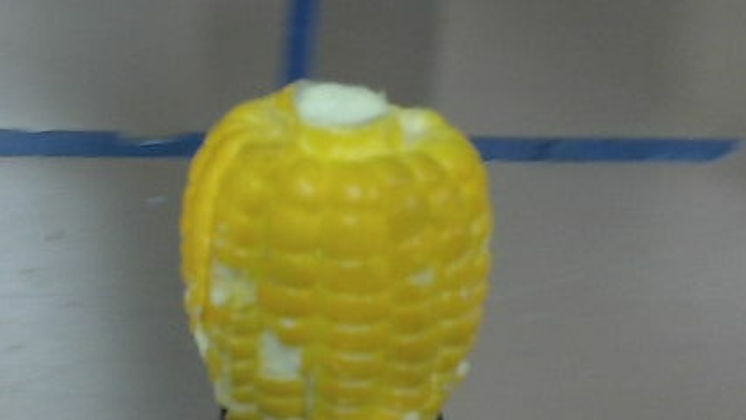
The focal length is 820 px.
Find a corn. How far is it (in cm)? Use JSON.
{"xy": [337, 204], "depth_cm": 11.2}
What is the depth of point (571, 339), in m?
0.36
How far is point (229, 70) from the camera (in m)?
0.31
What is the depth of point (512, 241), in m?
0.34
